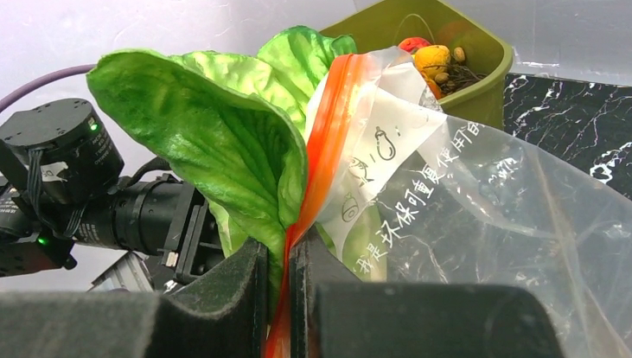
<question>Please compare the point at (x=286, y=258) and the point at (x=535, y=318) and say which is nearer to the camera.
[A] the point at (x=286, y=258) [B] the point at (x=535, y=318)</question>
<answer>[B]</answer>
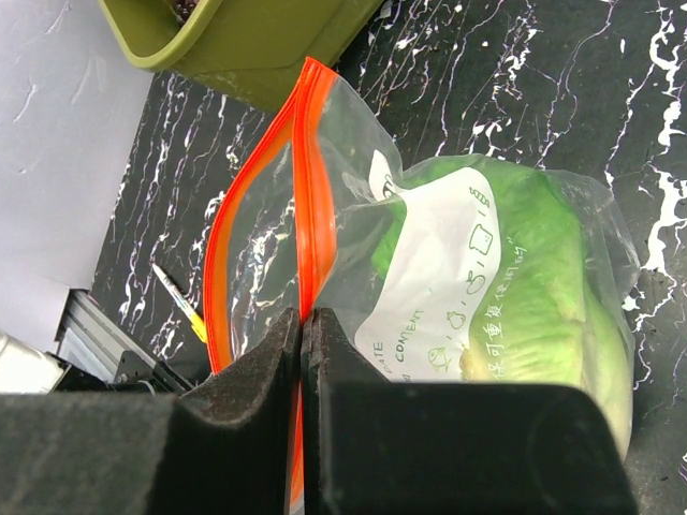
<question>Please compare the point at (x=390, y=294) and the point at (x=79, y=265) and say which is nearer to the camera.
[A] the point at (x=79, y=265) [B] the point at (x=390, y=294)</question>
<answer>[B]</answer>
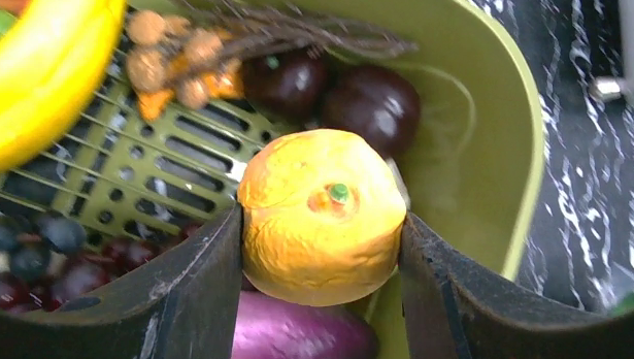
<question>Please compare the point at (x=373, y=104) and the point at (x=27, y=18) and say which is nearer to the camera.
[A] the point at (x=373, y=104) [B] the point at (x=27, y=18)</question>
<answer>[B]</answer>
